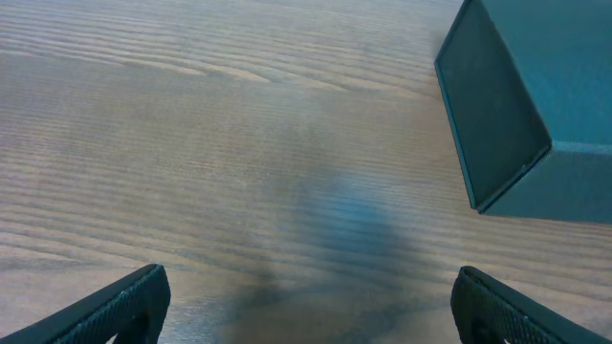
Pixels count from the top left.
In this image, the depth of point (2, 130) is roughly 237 millimeters.
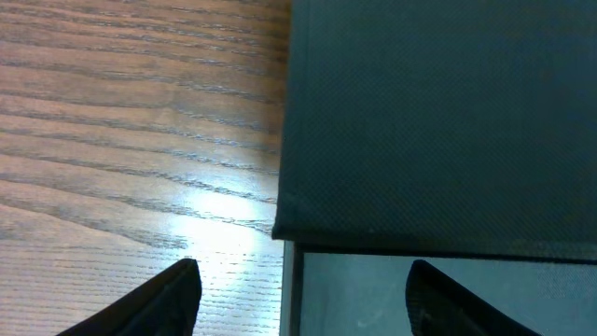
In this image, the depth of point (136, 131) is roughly 136 millimeters.
